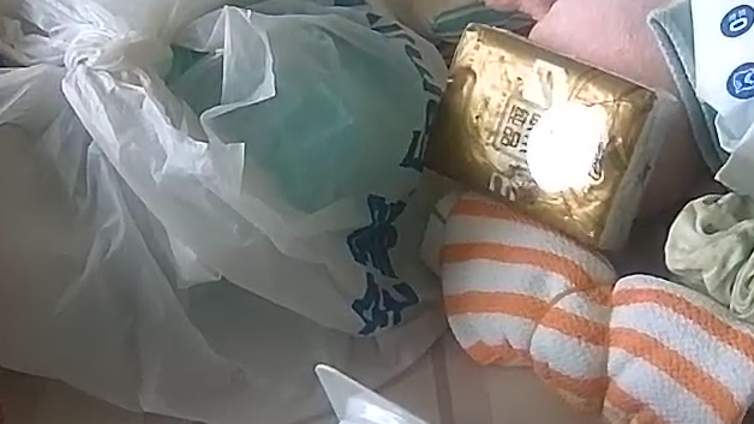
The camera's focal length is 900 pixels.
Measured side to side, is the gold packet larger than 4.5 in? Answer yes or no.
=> No.
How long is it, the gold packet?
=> Around 3.0 in long.
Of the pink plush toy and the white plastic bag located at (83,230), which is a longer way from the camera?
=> The farther one is the pink plush toy.
